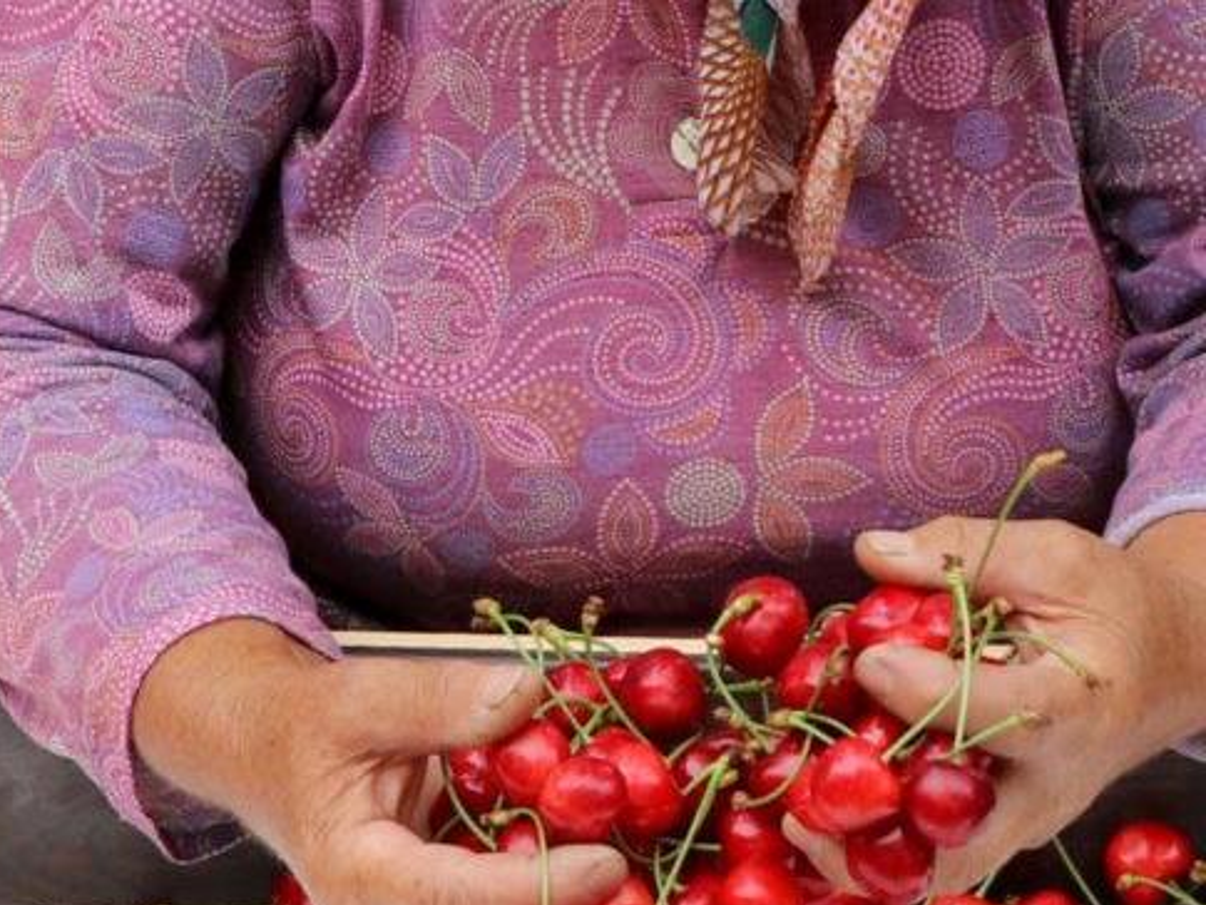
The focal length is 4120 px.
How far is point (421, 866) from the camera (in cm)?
87.0
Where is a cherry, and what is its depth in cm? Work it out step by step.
Position in the image: (642, 784)
Edges: (607, 729), (670, 831)
Size in pixels = √((670 - 607)² + (831 - 729)²) = 120 px
Real size ≈ 2.5 cm
Depth = focal length · real size / size in pixels = 4120 · 2.5 / 120 = 85.8 cm
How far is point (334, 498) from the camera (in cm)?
112.5
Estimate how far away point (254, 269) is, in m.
1.124
